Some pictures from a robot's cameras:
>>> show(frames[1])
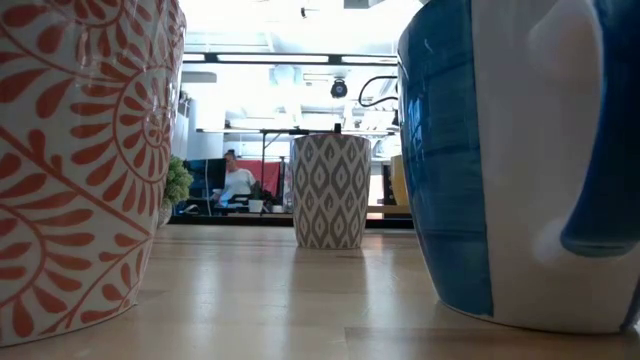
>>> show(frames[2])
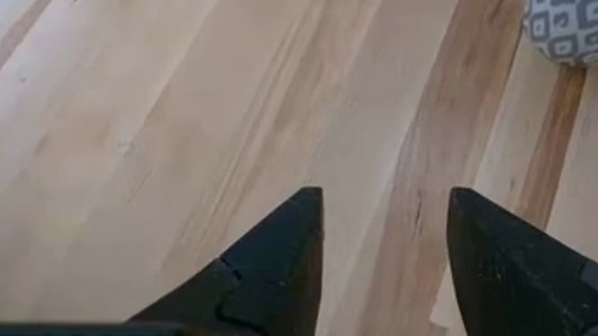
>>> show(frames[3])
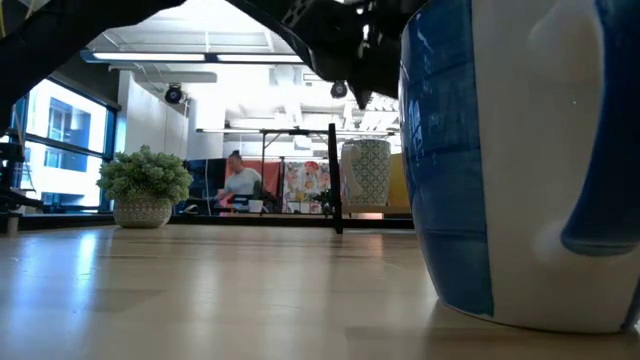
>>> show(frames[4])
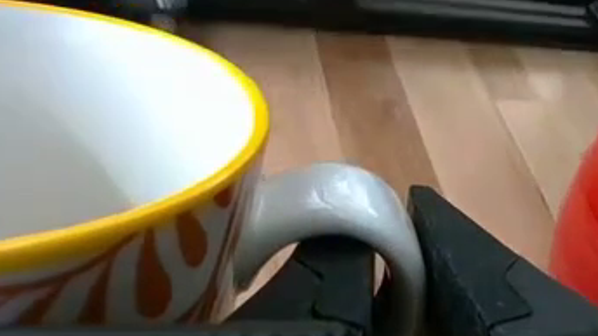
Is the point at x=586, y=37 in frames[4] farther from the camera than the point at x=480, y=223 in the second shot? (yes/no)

Yes

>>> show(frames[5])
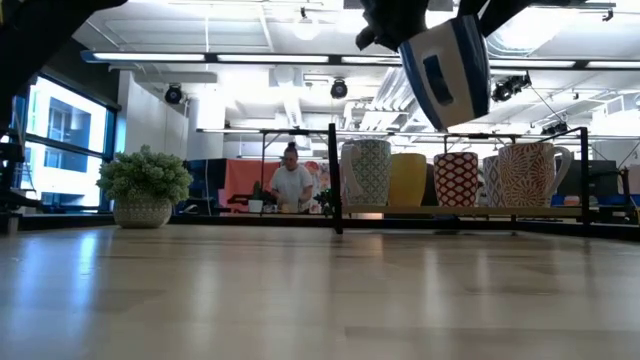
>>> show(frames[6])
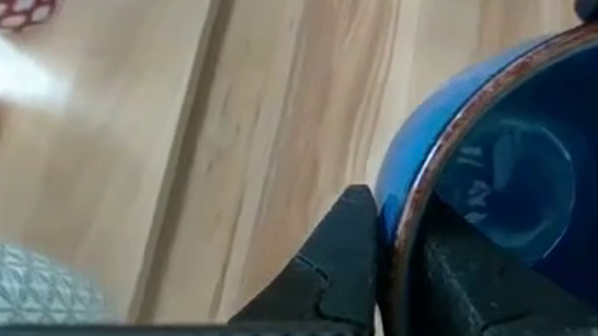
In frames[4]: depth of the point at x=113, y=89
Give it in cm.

12.6 centimetres

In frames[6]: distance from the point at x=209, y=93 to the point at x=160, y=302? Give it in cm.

13.0 centimetres

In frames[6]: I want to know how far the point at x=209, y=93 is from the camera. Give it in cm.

36.8 centimetres

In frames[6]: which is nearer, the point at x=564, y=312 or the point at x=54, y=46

The point at x=564, y=312

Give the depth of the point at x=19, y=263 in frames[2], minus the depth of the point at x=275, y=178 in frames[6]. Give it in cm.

-5.4 centimetres

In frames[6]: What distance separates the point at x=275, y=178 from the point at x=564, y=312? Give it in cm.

28.6 centimetres

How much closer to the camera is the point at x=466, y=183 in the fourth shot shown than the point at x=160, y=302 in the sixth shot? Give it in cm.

7.6 centimetres

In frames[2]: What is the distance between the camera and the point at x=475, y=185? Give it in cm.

30.2 centimetres

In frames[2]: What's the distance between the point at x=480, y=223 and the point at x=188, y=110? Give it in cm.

24.7 centimetres

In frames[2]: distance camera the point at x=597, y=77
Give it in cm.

32.2 centimetres

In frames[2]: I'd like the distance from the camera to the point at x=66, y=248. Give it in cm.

29.2 centimetres

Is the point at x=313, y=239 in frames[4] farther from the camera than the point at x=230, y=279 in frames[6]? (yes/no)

No

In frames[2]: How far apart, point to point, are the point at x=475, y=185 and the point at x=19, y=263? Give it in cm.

23.5 centimetres

